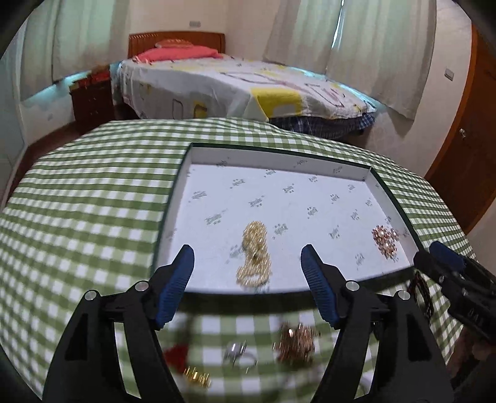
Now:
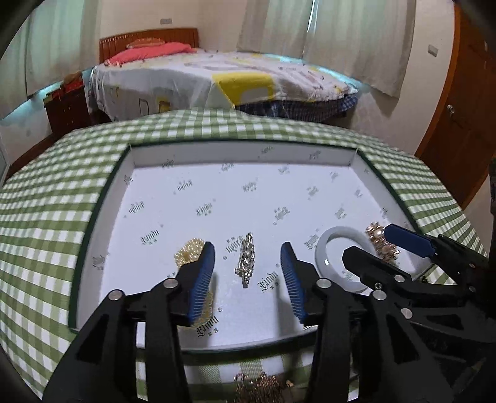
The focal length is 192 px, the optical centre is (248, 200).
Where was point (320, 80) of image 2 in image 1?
[341, 98]
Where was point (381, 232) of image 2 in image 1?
[384, 233]
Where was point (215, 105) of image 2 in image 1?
[251, 117]
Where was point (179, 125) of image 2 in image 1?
[224, 131]
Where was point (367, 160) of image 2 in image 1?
[378, 177]
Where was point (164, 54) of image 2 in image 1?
[193, 57]
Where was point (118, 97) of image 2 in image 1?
[149, 95]
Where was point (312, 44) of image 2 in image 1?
[335, 61]
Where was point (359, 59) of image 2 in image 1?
[378, 80]
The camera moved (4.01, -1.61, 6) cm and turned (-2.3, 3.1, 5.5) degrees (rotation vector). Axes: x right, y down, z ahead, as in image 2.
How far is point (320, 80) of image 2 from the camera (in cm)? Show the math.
Match in image 1: (341, 98)
Lens distortion: too large to triangulate
Estimated depth: about 96.3 cm
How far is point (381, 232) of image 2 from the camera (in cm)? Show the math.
Match in image 1: (384, 233)
Lens distortion: too large to triangulate
Estimated depth: about 17.3 cm
